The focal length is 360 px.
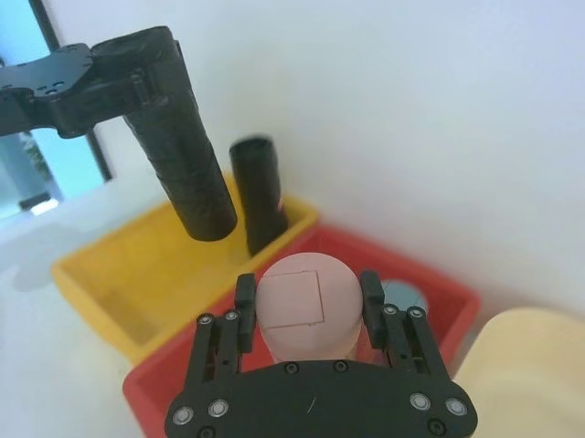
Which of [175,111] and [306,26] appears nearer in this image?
[175,111]

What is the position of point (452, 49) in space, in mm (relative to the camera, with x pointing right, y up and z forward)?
(109, 117, 245)

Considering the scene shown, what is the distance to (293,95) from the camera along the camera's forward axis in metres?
0.367

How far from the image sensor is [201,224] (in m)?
0.284

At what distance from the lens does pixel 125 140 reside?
0.699m

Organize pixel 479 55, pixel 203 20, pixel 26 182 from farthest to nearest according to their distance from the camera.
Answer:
pixel 26 182 → pixel 203 20 → pixel 479 55

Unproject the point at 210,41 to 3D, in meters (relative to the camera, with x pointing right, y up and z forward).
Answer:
(-0.095, 0.203, 0.408)

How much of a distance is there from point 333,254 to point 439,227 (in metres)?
0.113

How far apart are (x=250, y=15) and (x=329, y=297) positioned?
30.8 centimetres

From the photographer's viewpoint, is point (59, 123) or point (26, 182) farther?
point (26, 182)

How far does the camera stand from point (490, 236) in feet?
0.967

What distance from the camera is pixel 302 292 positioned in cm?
16.2

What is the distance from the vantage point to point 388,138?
31.5 cm

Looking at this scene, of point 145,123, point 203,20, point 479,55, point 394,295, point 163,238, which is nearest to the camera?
point 145,123

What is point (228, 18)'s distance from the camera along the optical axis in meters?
0.371

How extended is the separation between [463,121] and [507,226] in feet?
0.298

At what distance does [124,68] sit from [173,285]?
30.5 cm

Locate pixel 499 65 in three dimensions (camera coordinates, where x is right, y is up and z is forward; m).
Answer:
(0.133, 0.100, 0.231)

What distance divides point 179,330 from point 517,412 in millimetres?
285

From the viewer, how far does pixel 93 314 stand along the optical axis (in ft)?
1.040

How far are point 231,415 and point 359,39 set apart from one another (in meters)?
0.283

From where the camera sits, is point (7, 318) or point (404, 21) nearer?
point (404, 21)

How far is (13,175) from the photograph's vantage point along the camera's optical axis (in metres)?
2.262
